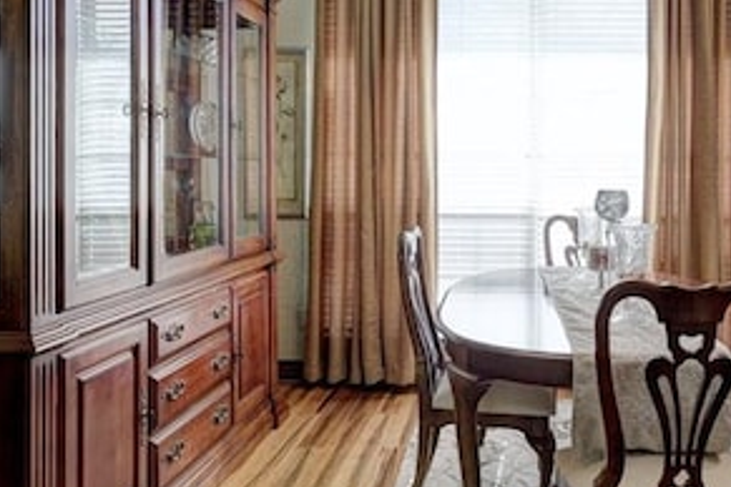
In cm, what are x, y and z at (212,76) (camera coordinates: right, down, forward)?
(-61, -70, 341)

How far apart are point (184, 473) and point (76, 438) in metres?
0.77

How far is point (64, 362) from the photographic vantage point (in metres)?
2.32

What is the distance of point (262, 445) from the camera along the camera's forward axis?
380 cm

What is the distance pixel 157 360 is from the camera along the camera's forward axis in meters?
2.84

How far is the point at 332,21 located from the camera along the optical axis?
176 inches

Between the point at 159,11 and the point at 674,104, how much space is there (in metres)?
2.74

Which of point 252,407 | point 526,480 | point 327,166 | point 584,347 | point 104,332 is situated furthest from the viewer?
point 327,166

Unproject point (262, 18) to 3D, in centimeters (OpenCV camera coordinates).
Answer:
(-48, -109, 386)

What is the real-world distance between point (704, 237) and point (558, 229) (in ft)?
2.75

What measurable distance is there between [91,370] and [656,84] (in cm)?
315

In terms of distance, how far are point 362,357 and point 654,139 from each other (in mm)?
2044

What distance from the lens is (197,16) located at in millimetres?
3190

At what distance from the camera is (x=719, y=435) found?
1.92 metres

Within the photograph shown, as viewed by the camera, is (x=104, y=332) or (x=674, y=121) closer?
(x=104, y=332)

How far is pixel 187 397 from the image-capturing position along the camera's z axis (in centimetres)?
311

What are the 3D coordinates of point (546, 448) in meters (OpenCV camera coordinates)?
(0.56, 0.62, 2.41)

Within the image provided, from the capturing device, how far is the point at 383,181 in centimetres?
448

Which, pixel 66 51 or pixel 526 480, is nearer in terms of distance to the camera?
pixel 66 51

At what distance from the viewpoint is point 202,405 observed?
3.25 meters

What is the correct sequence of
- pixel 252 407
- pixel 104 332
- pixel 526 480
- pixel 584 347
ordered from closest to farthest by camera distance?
1. pixel 584 347
2. pixel 104 332
3. pixel 526 480
4. pixel 252 407

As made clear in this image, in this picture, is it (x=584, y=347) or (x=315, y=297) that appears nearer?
(x=584, y=347)

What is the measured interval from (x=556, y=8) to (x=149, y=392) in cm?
297
